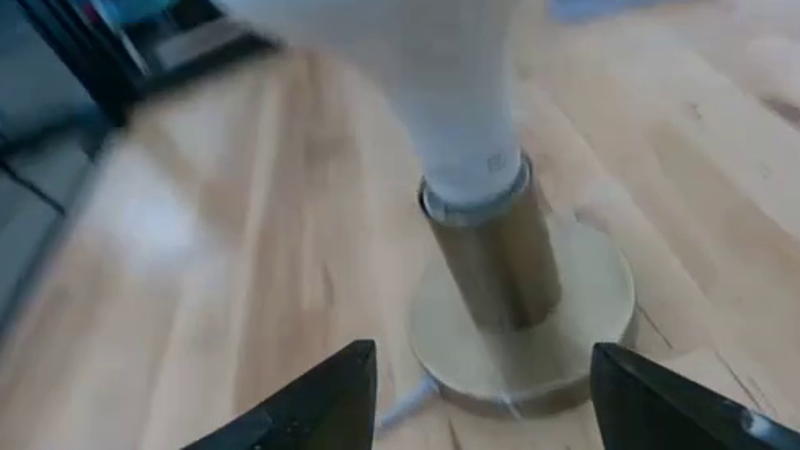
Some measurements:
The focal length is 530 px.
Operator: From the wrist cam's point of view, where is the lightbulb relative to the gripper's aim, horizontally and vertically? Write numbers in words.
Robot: left by one centimetre, up by six centimetres
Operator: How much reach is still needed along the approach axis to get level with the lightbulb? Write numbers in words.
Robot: two centimetres
